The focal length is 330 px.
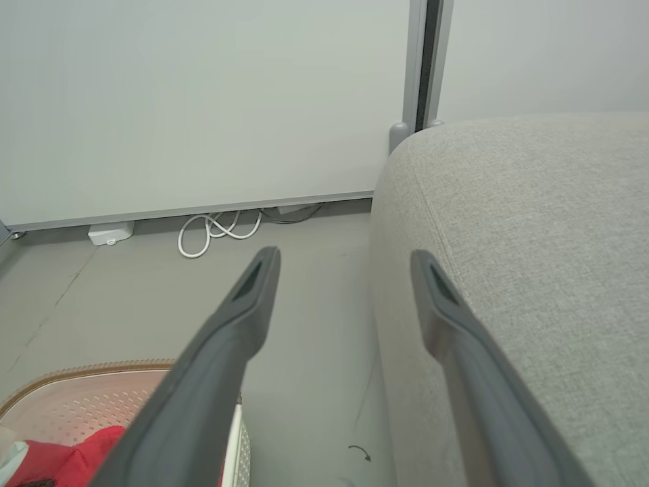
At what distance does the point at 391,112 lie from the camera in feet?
2.170

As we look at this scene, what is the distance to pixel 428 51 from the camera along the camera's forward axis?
0.592 metres

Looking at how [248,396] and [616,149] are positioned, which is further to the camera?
[248,396]

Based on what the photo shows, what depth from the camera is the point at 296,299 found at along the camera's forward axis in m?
0.659

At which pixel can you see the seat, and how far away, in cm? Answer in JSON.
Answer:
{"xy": [593, 270], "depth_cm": 19.1}

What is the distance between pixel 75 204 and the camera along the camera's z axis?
0.771 meters

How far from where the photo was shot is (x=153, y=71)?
1.951 feet

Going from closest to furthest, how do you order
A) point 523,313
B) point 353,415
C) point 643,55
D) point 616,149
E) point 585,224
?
1. point 523,313
2. point 585,224
3. point 616,149
4. point 353,415
5. point 643,55

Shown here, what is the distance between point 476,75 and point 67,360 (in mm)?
919

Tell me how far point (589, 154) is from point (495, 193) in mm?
112

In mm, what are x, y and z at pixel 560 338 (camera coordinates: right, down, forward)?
(128, 52, 170)

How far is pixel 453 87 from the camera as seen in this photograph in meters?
0.629

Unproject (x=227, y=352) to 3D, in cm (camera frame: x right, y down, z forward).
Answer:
(-2.1, 2.4, 7.3)

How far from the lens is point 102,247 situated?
0.834m

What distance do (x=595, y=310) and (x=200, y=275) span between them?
0.700 metres

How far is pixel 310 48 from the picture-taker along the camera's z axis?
57.9cm

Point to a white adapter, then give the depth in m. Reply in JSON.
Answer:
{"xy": [110, 233], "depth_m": 0.836}

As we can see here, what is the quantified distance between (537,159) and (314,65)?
0.446 metres

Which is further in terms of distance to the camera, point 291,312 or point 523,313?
point 291,312
